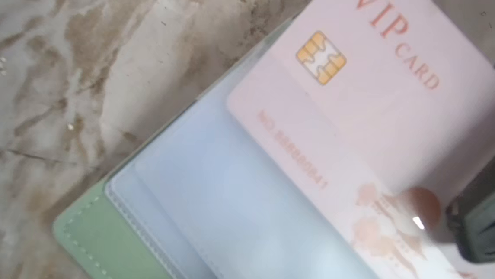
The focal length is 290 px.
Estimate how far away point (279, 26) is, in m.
0.142
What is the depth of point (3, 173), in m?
0.089
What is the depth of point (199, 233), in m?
0.089
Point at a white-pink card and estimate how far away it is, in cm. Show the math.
Position in the image: (373, 102)
Edges: (322, 214), (486, 60)
Size in the image = sqrt((486 - 322)**2 + (214 - 60)**2) = 225 px
True size ~ 6.1 cm
Depth = focal length * true size / size in the image = 290 * 6.1 / 225 = 7.9 cm
